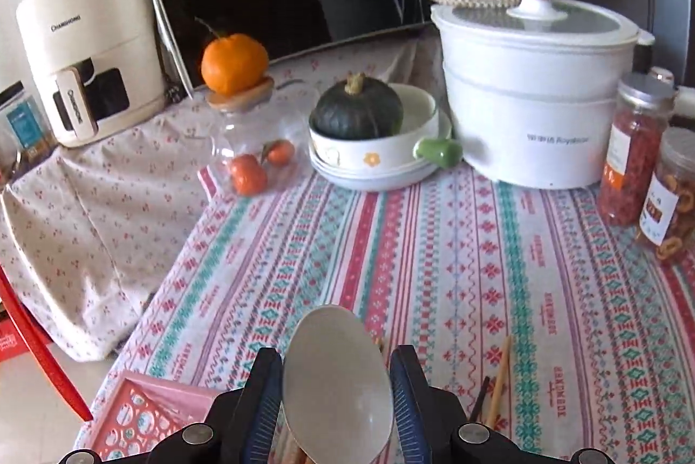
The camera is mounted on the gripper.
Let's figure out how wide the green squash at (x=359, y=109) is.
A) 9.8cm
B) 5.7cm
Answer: A)
